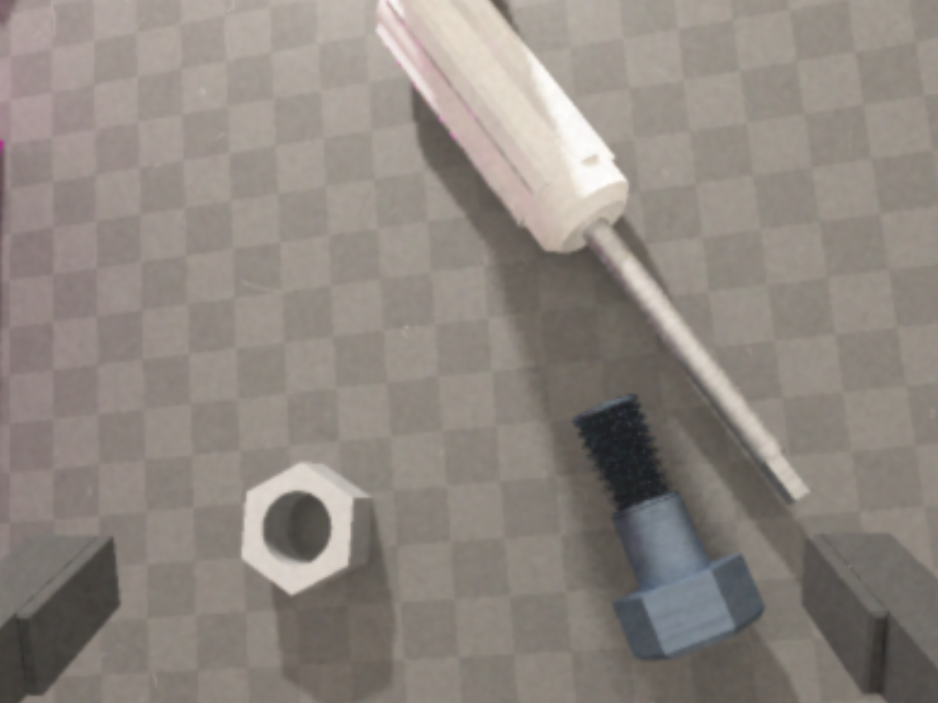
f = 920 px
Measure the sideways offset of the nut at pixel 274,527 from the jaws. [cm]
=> left 4.7
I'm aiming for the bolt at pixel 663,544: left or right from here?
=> right
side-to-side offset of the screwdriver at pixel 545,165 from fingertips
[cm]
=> right 1.5
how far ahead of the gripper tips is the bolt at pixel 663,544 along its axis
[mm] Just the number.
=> 57
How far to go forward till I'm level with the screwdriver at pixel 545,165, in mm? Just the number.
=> 86
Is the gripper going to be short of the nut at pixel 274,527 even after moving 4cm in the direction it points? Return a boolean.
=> True
